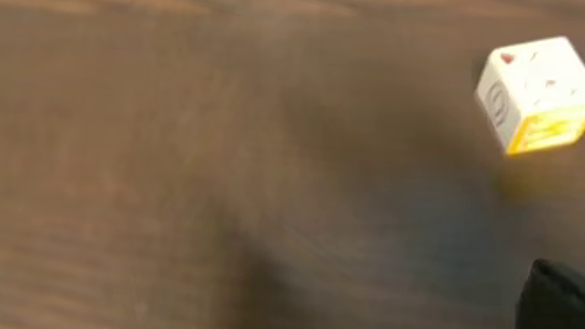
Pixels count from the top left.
the cube @ 537,89 left or right of hand = right
the cube @ 537,89 forward distance from tips along the gripper's pointing direction (millimetres) = 115
